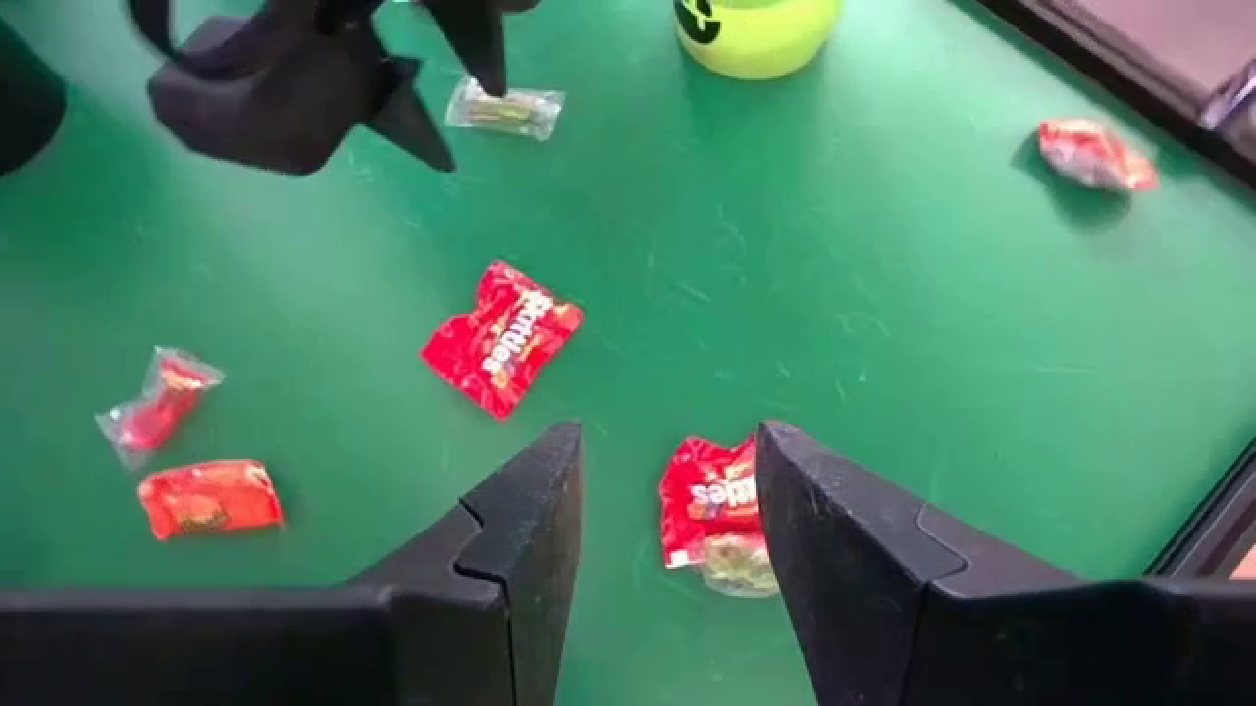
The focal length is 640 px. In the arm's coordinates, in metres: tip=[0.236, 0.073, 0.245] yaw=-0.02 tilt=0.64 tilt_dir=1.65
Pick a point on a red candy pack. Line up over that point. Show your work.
Red candy pack: pixel (495, 344)
Where the gripper would land: (674, 506)
Gap right in the picture ≈ -0.104 m
Gap up in the picture ≈ 0.092 m
Picture right, in the arm's axes = (cos(yaw), sin(yaw)) = (cos(-0.02), sin(-0.02)) = (1.000, -0.020)
Picture up, in the arm's axes = (-sin(yaw), cos(yaw)) = (0.020, 1.000)
Move = gap right × picture right + gap up × picture up = -0.104 × (1.000, -0.020) + 0.092 × (0.020, 1.000) = (-0.102, 0.094) m
New position = tip + move = (0.236, 0.073) + (-0.102, 0.094) = (0.134, 0.167) m
Length of the move = √((-0.102)² + 0.094²) = 0.139 m
Lined up before the move (within 0.02 m)? 0.139 ≥ 0.02, so no
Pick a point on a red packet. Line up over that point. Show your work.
Red packet: pixel (210, 497)
Where the gripper would land: (674, 506)
Gap right in the picture ≈ -0.256 m
Gap up in the picture ≈ 0.002 m
Picture right, in the arm's axes = (cos(yaw), sin(yaw)) = (cos(-0.02), sin(-0.02)) = (1.000, -0.020)
Picture up, in the arm's axes = (-sin(yaw), cos(yaw)) = (0.020, 1.000)
Move = gap right × picture right + gap up × picture up = -0.256 × (1.000, -0.020) + 0.002 × (0.020, 1.000) = (-0.256, 0.007) m
New position = tip + move = (0.236, 0.073) + (-0.256, 0.007) = (-0.020, 0.080) m
Length of the move = √((-0.256)² + 0.007²) = 0.256 m
Lined up before the move (within 0.02 m)? 0.256 ≥ 0.02, so no
